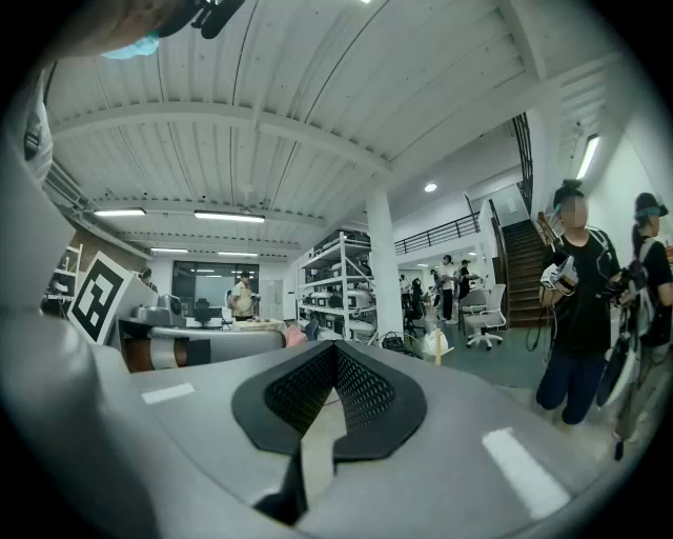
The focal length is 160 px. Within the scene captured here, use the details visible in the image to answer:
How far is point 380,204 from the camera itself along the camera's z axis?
2120 millimetres

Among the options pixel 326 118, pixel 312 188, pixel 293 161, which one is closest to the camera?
pixel 326 118

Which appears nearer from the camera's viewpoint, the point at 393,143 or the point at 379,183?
the point at 393,143

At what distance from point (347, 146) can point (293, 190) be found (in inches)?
47.83

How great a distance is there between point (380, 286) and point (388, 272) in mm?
217

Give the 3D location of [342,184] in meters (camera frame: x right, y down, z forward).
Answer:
(0.089, -1.251, 2.355)

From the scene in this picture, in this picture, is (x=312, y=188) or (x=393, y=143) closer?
(x=393, y=143)

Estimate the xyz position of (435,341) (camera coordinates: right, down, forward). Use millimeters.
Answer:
(456, 358, 616)

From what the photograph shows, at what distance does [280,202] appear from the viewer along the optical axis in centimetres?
269.6

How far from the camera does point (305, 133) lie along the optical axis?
125.1 cm

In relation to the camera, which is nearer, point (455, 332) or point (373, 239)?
point (373, 239)

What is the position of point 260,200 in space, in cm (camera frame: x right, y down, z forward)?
(-136.4, -113.0, 256.4)

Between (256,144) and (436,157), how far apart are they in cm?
204.1

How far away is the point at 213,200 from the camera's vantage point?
2314 mm

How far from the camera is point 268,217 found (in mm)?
2872

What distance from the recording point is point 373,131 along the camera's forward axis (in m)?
1.402

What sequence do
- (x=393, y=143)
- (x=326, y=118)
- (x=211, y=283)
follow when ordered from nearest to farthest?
(x=326, y=118)
(x=393, y=143)
(x=211, y=283)

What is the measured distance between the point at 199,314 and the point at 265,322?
415.5cm

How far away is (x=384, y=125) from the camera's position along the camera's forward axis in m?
1.328

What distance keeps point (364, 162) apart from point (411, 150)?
62.3 centimetres

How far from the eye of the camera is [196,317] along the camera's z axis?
14.435 ft

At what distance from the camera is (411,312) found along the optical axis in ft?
9.686

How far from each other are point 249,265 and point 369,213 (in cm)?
477.4
